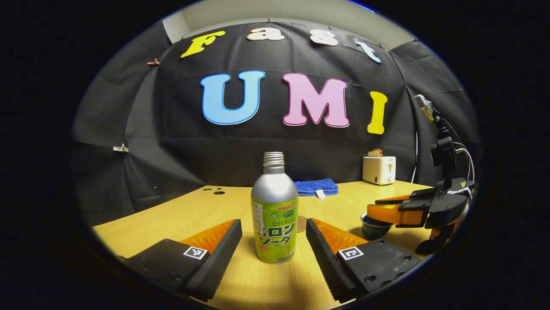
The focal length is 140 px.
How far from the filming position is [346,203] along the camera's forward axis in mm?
423

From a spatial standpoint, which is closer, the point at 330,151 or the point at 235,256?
the point at 235,256

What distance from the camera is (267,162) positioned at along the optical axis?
16.4 cm

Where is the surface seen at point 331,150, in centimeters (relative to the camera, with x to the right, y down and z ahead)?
(30.1, -4.6, 67.2)

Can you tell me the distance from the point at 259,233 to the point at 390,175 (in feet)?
2.505

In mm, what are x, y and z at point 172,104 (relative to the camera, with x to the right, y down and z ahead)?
(-559, -332, 544)

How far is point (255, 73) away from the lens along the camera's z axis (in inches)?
21.93

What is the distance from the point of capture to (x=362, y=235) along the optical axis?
210mm

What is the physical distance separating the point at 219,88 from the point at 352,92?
2.308 feet

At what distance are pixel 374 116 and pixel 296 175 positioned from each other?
2.015ft

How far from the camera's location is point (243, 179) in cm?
69.7

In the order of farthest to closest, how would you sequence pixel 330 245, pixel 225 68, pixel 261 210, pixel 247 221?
pixel 225 68 > pixel 247 221 > pixel 261 210 > pixel 330 245

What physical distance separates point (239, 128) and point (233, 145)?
10.2 centimetres

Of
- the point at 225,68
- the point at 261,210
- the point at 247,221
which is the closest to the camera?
the point at 261,210

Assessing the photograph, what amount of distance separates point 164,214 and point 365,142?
40.09 inches

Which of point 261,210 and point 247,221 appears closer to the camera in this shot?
point 261,210

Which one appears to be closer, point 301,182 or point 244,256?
point 244,256

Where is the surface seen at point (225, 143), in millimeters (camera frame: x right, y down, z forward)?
(-236, -78, 633)

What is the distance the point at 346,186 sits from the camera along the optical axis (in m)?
0.665

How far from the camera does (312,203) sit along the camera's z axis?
1.564ft

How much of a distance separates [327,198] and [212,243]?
521 millimetres

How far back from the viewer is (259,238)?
162mm

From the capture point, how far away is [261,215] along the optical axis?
0.154 m
